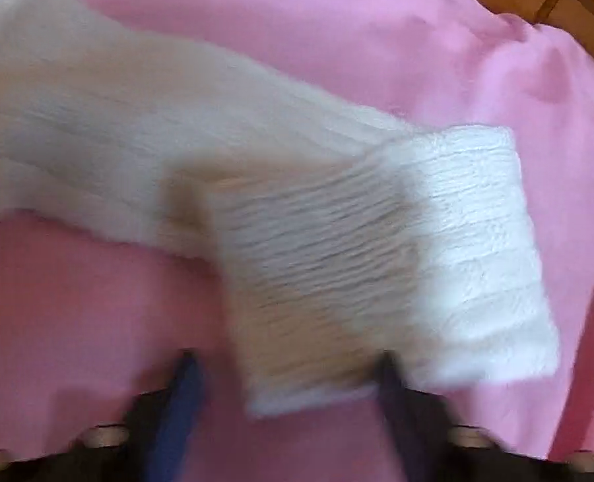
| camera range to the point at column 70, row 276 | 0.118 meters |
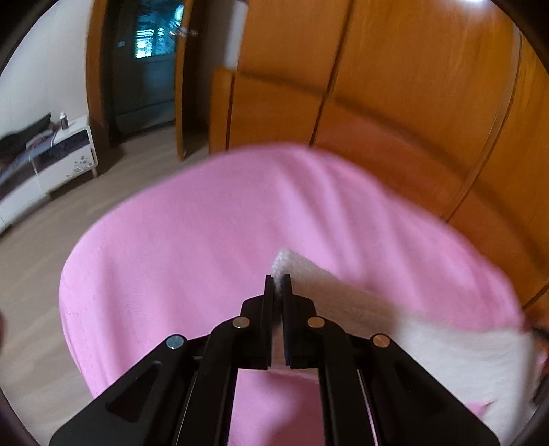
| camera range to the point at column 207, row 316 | 0.174 meters |
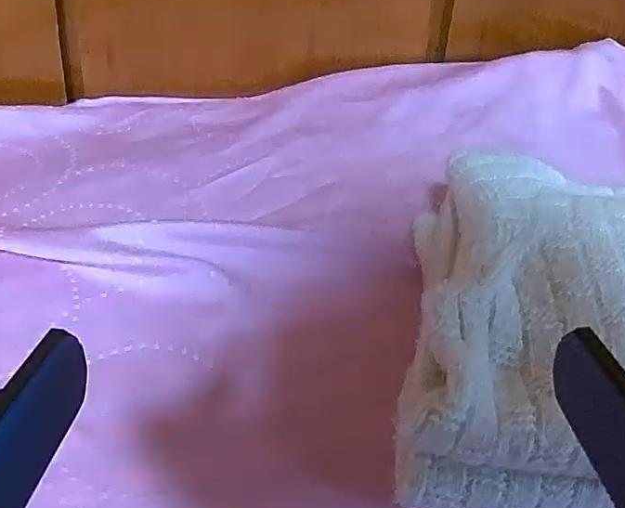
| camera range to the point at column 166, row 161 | 0.427 meters |
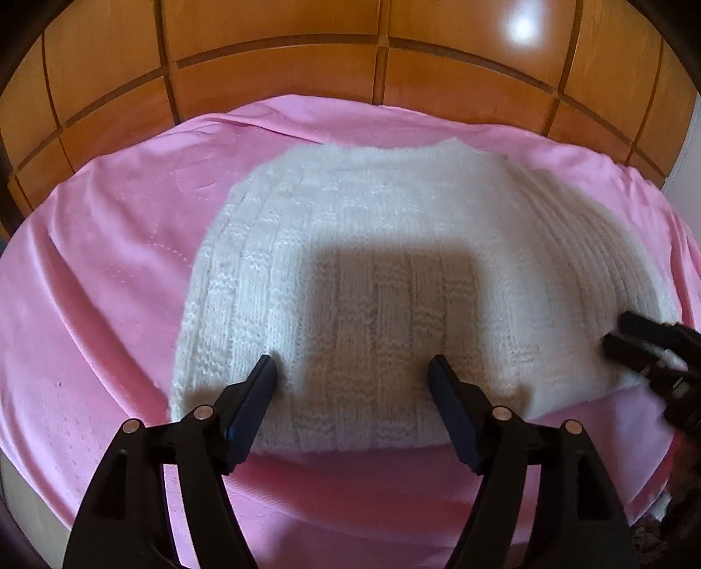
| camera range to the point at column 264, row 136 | 0.285 meters |
